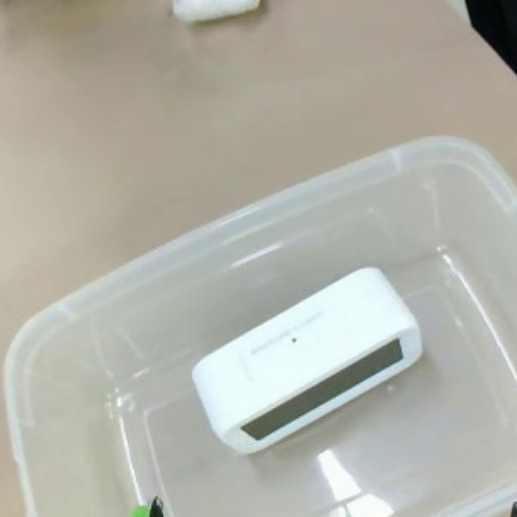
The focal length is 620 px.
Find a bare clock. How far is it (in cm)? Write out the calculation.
Location: (305, 357)
Edge pixels: (208, 418), (406, 305)
Size in pixels = sqrt((406 - 208)**2 + (418 - 305)**2) = 228 px
Actual size ~ 13.3 cm
Depth = focal length * actual size / size in pixels = 620 * 13.3 / 228 = 36.2 cm
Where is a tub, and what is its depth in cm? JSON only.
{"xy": [46, 378], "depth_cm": 38.2}
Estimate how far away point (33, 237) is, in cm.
52.8
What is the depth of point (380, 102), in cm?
49.5
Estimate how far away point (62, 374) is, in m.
0.399
